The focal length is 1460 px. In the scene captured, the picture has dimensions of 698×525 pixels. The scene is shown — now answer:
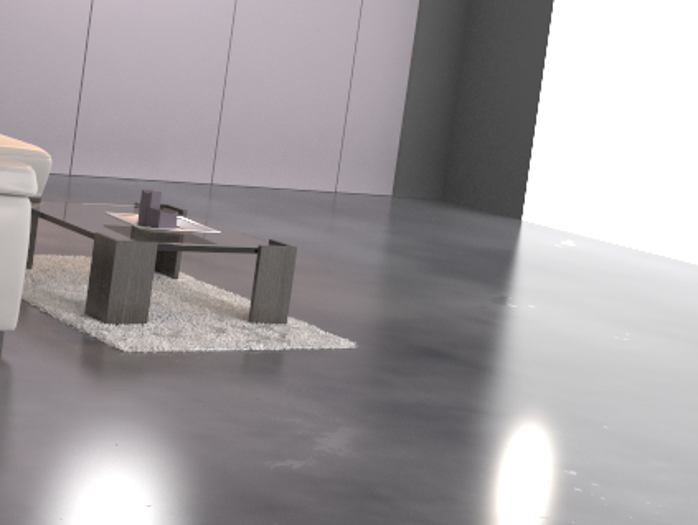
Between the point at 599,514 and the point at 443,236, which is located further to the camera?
the point at 443,236

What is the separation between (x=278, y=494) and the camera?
3.24 metres

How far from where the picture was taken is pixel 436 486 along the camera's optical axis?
3.47 meters

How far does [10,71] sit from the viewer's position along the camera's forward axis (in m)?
8.47

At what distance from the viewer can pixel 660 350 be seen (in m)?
5.67

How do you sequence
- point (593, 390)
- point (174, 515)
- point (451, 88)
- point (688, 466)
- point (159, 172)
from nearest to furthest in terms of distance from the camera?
point (174, 515) → point (688, 466) → point (593, 390) → point (159, 172) → point (451, 88)

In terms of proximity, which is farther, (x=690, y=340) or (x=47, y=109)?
(x=47, y=109)

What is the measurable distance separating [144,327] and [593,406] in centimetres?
144

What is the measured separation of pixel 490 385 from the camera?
4631 millimetres

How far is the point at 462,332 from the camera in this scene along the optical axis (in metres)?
5.47

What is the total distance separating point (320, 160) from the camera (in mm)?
9919

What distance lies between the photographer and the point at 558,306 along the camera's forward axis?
6416 millimetres

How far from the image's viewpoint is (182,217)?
532cm

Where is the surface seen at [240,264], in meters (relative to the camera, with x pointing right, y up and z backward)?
(-0.47, -0.01, -6.33)

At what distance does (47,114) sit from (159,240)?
407 cm

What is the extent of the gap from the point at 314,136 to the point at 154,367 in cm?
572

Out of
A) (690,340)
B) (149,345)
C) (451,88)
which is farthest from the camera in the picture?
(451,88)

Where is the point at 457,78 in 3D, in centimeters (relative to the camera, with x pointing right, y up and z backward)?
(79, 134, -1053)

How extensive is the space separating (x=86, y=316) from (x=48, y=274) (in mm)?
676

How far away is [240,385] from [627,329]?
2384 mm

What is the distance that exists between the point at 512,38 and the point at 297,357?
232 inches

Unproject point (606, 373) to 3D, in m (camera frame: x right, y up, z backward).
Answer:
(0.89, -0.38, -5.07)

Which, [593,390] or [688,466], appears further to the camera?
[593,390]
